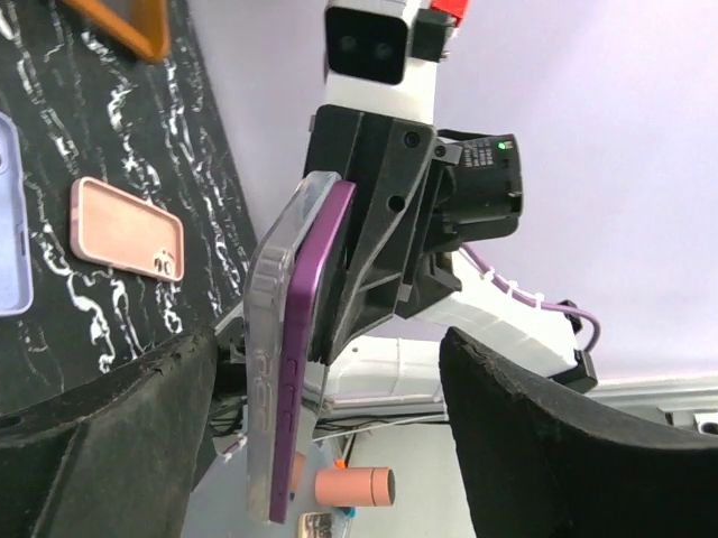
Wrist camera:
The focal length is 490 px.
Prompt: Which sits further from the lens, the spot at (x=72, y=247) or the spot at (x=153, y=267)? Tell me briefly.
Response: The spot at (x=153, y=267) is deeper.

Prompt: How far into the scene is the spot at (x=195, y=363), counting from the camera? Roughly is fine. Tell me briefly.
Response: It's 12 centimetres away.

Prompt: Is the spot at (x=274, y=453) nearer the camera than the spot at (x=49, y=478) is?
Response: No.

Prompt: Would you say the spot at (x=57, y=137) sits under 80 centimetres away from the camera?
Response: Yes.

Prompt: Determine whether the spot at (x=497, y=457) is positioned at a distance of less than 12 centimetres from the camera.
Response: Yes.

